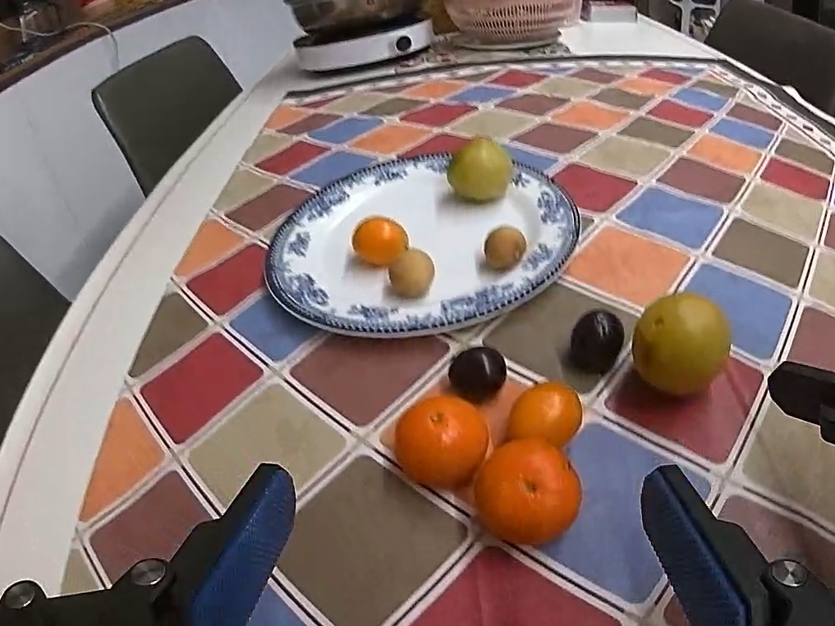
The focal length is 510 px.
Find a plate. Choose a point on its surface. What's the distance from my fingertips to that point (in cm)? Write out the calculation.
Where the fingertips would meet: pixel (467, 468), depth ≈ 13.1 cm
Plate: pixel (316, 276), depth ≈ 31.8 cm
Forward = object depth - fingertip depth = 31.8 - 13.1 = 18.7 cm
Right of the fingertips ≈ -9.9 cm
Down from the fingertips ≈ -7.4 cm
Distance = sqrt(forward^2 + right^2 + down^2) = sqrt(18.7^2 + (-9.9)^2 + (-7.4)^2) = 22.4 cm
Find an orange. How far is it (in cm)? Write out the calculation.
Position in the image: (525, 491)
Opposite edges: (499, 537), (557, 448)
Span in the image = sqrt((557 - 499)^2 + (537 - 448)^2) = 106 px
Real span ≈ 3.9 cm
Distance = focal length * real span / span in the image = 510 * 3.9 / 106 = 18.8 cm
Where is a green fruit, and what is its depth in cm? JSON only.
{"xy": [681, 335], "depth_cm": 20.7}
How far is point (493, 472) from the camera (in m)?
0.18
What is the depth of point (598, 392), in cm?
24.1
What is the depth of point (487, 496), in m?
0.18
